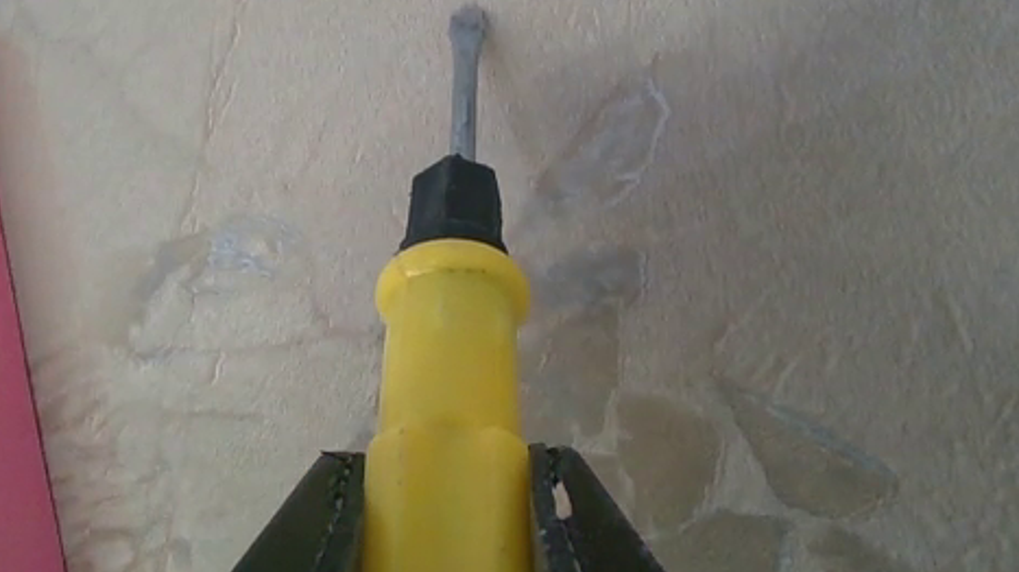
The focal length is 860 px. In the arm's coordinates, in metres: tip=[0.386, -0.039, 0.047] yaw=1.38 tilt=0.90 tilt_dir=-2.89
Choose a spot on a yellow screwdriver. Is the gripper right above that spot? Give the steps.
Yellow screwdriver: at (439, 383)
Spot straight below the gripper: (449, 500)
Gap right in the picture: about 0.003 m
Gap up in the picture: about 0.012 m
Picture right, in the arm's axes = (cos(yaw), sin(yaw)) = (cos(1.38), sin(1.38)) = (0.190, 0.982)
Picture up, in the arm's axes = (-sin(yaw), cos(yaw)) = (-0.982, 0.190)
Move = gap right * picture right + gap up * picture up = 0.003 * (0.190, 0.982) + 0.012 * (-0.982, 0.190) = (-0.011, 0.005) m
New position = tip + move = (0.386, -0.039) + (-0.011, 0.005) = (0.375, -0.034) m
Distance to move = sqrt((-0.011)^2 + 0.005^2) = 0.012 m
Lined up (within 0.02 m)? 0.012 < 0.02, so yes
